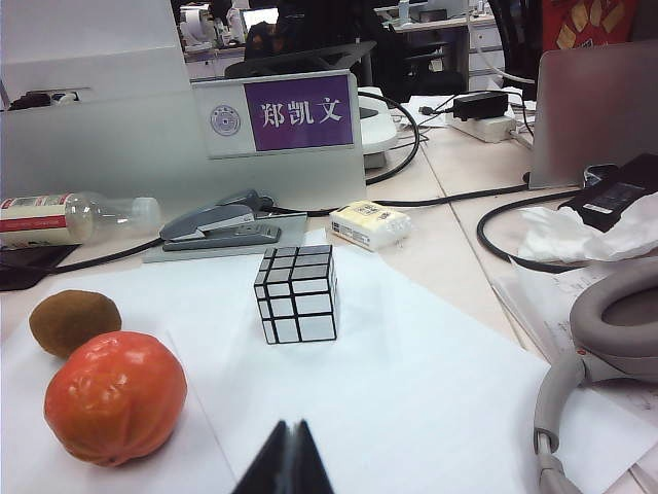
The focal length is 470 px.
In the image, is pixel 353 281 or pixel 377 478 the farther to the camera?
pixel 353 281

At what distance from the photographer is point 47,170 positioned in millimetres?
603

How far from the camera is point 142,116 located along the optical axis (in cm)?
56.2

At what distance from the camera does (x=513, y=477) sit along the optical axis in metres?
0.253

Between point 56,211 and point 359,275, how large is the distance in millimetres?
378

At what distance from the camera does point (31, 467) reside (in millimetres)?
293

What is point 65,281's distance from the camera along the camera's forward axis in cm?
51.3

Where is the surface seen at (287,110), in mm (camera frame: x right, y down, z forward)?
(-56, -158, 549)

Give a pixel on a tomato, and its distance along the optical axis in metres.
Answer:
(115, 397), 0.256 metres

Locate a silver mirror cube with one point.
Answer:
[296,294]

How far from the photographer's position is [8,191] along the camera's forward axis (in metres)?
0.621

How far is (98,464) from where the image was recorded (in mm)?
276

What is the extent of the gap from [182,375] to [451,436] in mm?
170

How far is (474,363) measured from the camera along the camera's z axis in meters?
0.332

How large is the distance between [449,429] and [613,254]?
0.224 meters

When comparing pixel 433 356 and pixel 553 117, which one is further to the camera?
pixel 553 117

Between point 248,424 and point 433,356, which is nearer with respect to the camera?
point 248,424

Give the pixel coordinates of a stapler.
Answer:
(210, 222)

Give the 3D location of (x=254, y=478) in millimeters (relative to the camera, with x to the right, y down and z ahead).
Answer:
(-13, 38, 78)

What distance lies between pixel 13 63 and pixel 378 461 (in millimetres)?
783
